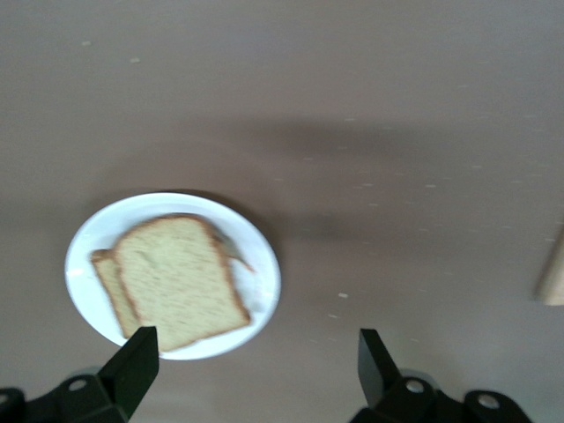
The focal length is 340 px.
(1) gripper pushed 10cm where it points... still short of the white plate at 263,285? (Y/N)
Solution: Y
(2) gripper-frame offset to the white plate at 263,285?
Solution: left 1.1cm, down 4.9cm, forward 22.4cm
